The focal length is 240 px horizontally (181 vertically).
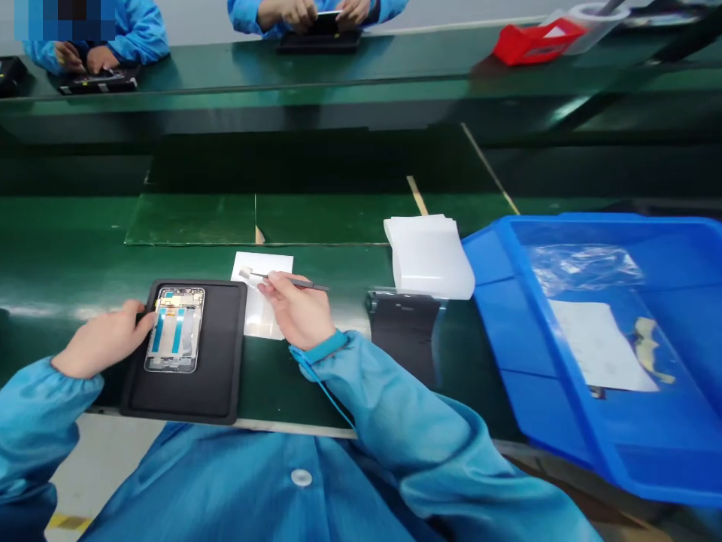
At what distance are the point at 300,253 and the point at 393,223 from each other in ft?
0.556

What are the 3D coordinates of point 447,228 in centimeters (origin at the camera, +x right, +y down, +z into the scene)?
(12.7, -9.3, 50.6)

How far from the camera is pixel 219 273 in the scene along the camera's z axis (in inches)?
13.65

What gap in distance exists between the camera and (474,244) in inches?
19.09

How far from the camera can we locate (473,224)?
1.779 ft

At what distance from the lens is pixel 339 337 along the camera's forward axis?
29.9 cm

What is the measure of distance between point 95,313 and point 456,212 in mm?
671

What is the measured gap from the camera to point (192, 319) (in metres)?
0.302

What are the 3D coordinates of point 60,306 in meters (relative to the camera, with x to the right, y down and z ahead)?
(-0.469, 0.086, 0.230)

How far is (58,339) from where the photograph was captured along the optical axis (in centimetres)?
22.6

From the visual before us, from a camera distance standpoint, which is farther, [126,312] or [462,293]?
[462,293]

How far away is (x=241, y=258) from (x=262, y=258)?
0.119 ft

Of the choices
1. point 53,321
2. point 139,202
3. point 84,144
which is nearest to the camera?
point 53,321

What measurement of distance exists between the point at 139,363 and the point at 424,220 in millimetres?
546

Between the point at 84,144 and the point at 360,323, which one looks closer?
the point at 360,323

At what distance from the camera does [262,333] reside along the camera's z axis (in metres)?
0.348

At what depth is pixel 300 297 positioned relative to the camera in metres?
0.299

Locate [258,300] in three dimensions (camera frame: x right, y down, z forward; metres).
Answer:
(-0.152, 0.066, 0.365)

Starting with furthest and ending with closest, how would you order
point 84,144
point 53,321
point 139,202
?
1. point 84,144
2. point 139,202
3. point 53,321

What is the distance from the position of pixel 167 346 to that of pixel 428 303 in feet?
1.283

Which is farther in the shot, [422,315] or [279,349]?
[422,315]

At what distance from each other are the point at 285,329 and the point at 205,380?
0.491 ft

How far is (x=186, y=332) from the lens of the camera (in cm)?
29.1
